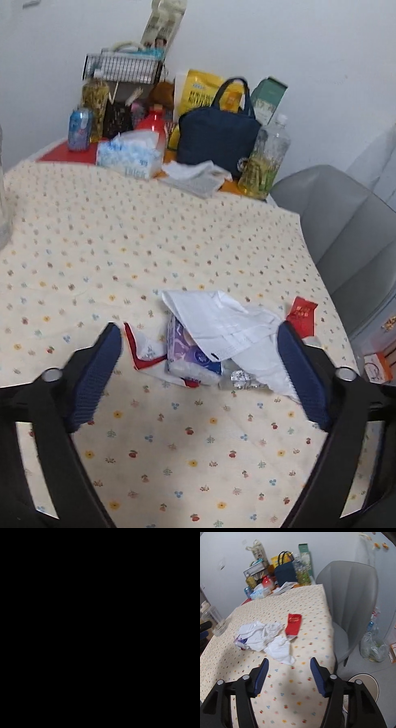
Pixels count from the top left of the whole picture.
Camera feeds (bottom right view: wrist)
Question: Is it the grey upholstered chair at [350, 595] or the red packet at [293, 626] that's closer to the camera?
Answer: The red packet is nearer.

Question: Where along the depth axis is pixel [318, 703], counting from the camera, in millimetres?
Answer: Pixel [318, 703] sits about 124 mm away.

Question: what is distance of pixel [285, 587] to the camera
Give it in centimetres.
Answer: Close to 62.8 cm.

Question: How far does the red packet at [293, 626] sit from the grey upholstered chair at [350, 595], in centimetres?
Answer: Approximately 42.7 cm.

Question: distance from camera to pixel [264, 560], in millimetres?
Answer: Pixel [264, 560] sits about 698 mm away.

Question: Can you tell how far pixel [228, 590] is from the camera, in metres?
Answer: Around 1.004 m.

